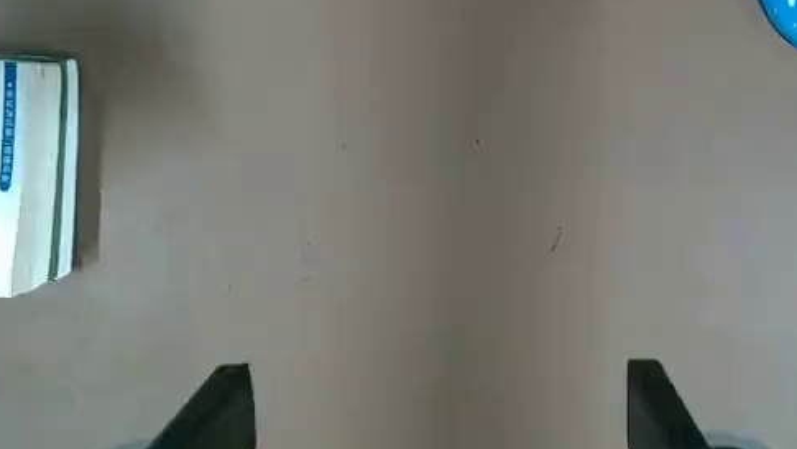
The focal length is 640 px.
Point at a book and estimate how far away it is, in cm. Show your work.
Location: (15, 102)
Endpoints: (15, 56), (15, 295)
Span in the image = 295 - 56 = 239 px
True span ≈ 17.0 cm
Depth = focal length × true span / span in the image = 640 × 17.0 / 239 = 45.5 cm
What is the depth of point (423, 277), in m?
0.498
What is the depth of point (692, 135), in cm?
48.8
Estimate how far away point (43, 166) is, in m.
0.465
